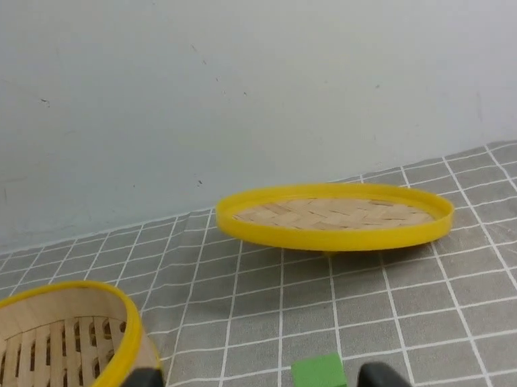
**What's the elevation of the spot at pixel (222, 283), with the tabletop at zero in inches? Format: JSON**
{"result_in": 0.0}

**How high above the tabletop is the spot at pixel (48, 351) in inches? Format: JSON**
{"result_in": 1.0}

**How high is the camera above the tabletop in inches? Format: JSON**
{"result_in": 12.2}

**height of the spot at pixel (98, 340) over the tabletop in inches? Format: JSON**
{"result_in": 1.1}

